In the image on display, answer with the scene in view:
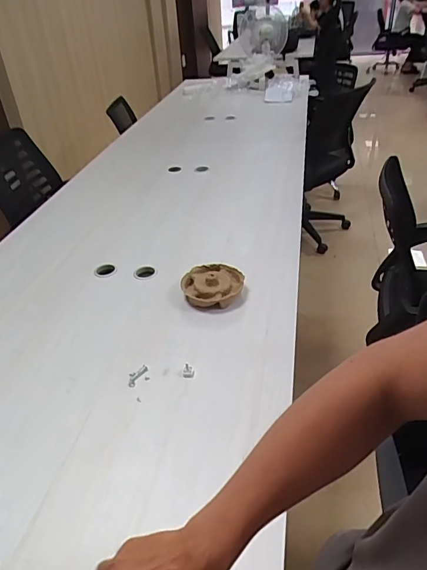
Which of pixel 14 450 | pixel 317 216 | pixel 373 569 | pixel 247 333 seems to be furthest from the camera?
pixel 317 216

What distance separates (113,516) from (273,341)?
0.479 meters

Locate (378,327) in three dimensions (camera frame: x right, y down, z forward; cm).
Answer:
(48.9, 12.6, 127.7)

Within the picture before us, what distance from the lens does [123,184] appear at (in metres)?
1.842

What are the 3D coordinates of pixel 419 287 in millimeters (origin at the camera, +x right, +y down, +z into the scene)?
(697, 9, 1458)

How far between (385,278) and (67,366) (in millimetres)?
1081

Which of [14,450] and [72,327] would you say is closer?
[14,450]

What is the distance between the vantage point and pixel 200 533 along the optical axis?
1.337 ft

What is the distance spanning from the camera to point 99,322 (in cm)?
106.9

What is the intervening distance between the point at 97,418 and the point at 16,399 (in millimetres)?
184

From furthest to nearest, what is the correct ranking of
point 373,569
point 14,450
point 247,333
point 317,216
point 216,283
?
point 317,216 > point 216,283 > point 247,333 > point 14,450 > point 373,569

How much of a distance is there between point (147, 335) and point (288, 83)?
190.8 centimetres

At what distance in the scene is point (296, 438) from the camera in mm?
403

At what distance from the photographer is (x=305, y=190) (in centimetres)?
237.8

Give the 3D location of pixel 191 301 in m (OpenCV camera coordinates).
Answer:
(-0.055, 0.040, 1.076)

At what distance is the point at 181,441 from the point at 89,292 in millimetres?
534

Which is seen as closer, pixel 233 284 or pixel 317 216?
pixel 233 284

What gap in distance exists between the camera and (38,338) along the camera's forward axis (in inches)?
43.43

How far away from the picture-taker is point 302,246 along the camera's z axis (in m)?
2.468

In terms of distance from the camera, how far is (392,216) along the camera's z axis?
1188mm

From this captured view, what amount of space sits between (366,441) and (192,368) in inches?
21.95

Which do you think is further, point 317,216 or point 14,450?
point 317,216

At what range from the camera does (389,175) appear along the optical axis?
1.178 metres
